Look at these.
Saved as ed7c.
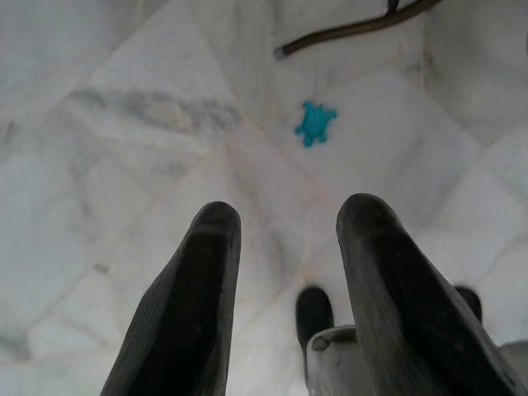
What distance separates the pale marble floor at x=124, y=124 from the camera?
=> 28.7 inches from the camera.
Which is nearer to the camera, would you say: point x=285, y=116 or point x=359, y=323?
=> It looks like point x=359, y=323 is nearer.
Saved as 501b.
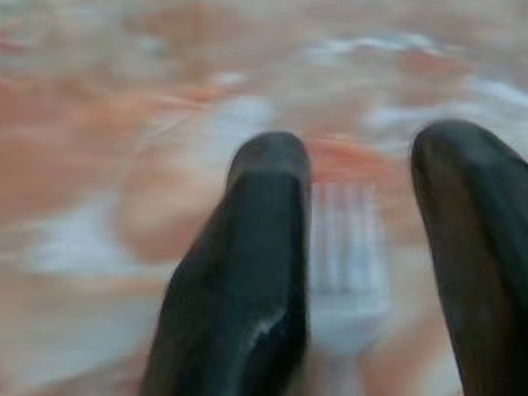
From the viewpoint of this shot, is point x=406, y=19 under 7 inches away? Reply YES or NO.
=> NO
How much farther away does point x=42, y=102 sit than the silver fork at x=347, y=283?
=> My estimate is 3.7 inches.
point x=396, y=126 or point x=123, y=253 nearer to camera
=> Point x=123, y=253.
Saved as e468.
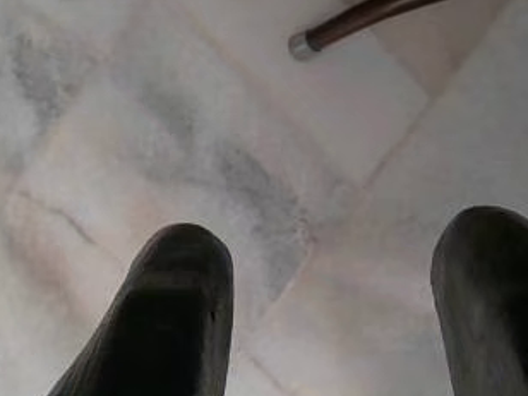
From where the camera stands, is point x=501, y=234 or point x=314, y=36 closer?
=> That would be point x=501, y=234.
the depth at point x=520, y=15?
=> 26.8 inches or so.
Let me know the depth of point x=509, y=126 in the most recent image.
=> Estimated at 26.5 inches.
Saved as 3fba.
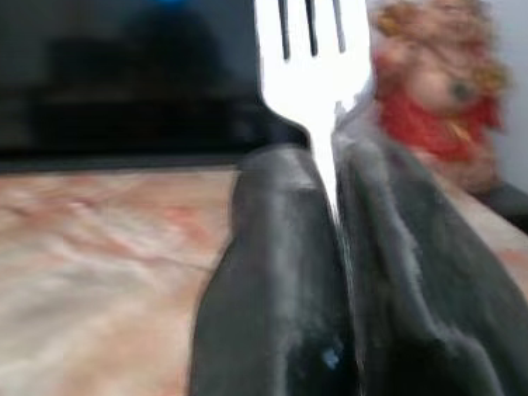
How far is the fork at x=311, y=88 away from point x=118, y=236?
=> My estimate is 22.1 inches.
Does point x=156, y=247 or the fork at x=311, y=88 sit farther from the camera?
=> Point x=156, y=247, by depth.
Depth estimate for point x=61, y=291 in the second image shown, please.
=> Depth: 6.9 inches.
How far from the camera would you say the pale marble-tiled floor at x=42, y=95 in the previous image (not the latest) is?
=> Looks like 28.7 inches.
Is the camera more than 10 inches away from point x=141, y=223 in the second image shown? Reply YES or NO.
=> NO
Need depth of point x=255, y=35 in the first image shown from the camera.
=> Approximately 28.4 inches.
